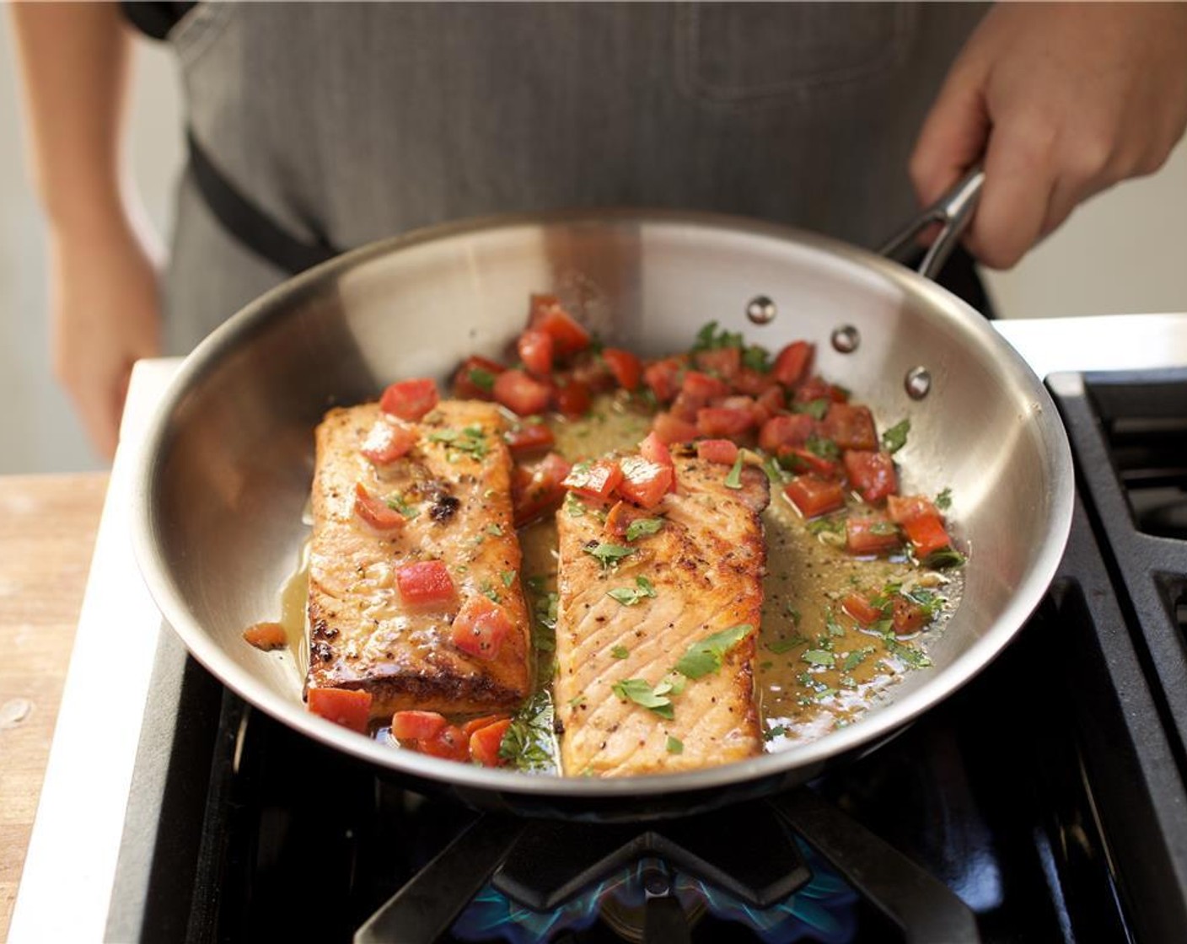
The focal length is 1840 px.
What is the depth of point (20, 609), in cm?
63.0
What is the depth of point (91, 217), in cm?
86.3
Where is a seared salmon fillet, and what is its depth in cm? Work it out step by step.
Pixel: (428, 536)
Edges: (405, 424), (431, 709)
Size in pixels = sqrt((431 - 405)**2 + (709 - 424)**2) = 286 px
Physical size ~ 9.4 cm
Depth = focal length * physical size / size in pixels = 1840 * 9.4 / 286 = 60.5 cm
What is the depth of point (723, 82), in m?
0.771
